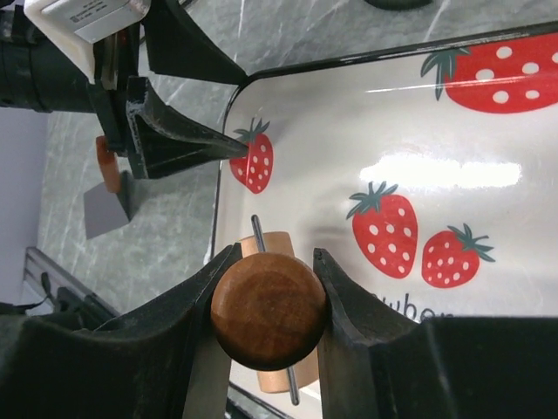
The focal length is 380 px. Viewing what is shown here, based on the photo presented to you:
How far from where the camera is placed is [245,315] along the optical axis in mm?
92

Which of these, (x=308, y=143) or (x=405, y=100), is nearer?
(x=405, y=100)

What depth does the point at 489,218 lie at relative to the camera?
20.5cm

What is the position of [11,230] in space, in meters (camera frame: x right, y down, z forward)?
(-0.503, 0.040, 0.723)

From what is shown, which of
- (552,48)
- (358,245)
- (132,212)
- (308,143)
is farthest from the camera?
(132,212)

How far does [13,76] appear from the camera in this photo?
0.719 feet

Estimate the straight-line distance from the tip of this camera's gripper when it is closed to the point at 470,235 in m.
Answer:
0.13

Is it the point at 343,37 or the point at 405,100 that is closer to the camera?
the point at 405,100

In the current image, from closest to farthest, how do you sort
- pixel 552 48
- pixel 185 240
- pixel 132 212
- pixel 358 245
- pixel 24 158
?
pixel 552 48
pixel 358 245
pixel 185 240
pixel 132 212
pixel 24 158

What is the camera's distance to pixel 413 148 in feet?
0.77

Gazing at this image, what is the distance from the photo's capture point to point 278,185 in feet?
1.02

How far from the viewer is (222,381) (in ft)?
0.38

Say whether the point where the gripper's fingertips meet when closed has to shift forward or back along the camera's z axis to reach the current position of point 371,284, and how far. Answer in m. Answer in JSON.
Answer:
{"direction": "forward", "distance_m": 0.103}

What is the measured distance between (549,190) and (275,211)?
0.19m

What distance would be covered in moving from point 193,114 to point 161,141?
14.5 cm

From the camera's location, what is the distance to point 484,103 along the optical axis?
0.682ft

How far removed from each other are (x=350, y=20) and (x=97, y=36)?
0.18 meters

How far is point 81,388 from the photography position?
46mm

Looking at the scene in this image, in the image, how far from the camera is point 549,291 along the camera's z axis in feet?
0.61

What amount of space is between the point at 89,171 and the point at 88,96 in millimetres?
378

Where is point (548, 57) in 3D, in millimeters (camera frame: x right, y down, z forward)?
(138, -78, 187)

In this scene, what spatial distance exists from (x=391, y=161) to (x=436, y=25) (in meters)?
0.09

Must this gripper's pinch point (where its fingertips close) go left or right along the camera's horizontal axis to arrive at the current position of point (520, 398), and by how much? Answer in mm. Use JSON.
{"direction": "right", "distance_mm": 20}

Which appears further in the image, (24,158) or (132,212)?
(24,158)

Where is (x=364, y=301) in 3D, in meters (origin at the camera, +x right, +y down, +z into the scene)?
(0.020, 0.022, 0.089)

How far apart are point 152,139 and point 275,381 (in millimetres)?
172

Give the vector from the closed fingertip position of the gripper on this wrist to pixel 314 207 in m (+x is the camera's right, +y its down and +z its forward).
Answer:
(0.028, -0.020, 0.137)
